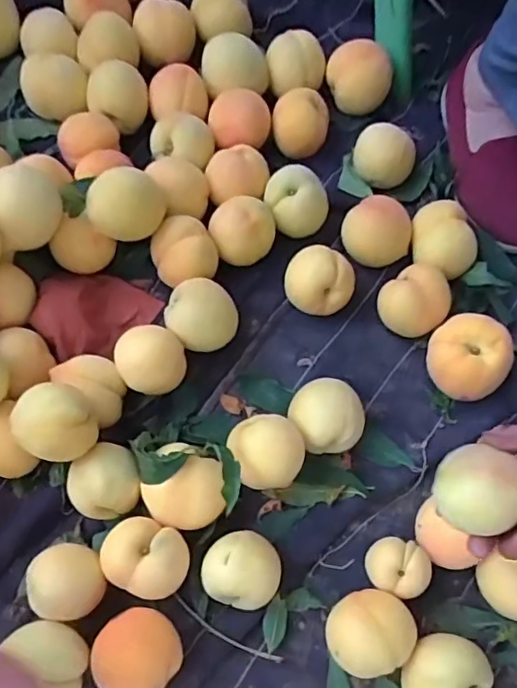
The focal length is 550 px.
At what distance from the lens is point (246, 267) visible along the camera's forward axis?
616 millimetres

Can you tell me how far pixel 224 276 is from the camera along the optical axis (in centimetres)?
60.1

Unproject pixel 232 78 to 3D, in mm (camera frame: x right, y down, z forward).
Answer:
(-27, -280, 681)

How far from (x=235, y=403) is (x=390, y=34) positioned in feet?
1.502

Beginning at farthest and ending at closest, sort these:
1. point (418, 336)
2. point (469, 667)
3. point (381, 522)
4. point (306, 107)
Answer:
point (306, 107)
point (418, 336)
point (381, 522)
point (469, 667)

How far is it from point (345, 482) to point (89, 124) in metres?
0.468

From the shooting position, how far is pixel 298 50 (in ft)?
2.237

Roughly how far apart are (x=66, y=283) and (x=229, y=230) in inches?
6.87

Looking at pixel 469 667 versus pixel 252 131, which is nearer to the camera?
pixel 469 667

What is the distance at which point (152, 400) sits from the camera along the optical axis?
54.9 cm

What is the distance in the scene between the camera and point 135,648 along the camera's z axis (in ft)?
1.368

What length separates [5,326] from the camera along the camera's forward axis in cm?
54.3

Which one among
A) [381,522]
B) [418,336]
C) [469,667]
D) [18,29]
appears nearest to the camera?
[469,667]

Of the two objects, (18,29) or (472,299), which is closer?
(472,299)

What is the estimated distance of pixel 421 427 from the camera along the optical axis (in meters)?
0.550

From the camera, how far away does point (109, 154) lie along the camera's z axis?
2.011 ft

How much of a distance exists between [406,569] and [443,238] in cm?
32.7

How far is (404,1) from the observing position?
0.696 meters

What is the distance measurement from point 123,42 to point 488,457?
593mm

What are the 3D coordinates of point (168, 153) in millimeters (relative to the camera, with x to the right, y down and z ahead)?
(-94, -189, 634)

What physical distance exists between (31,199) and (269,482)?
1.131 feet

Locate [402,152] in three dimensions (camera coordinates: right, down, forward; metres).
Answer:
(0.159, -0.196, 0.649)

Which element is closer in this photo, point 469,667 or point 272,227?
point 469,667
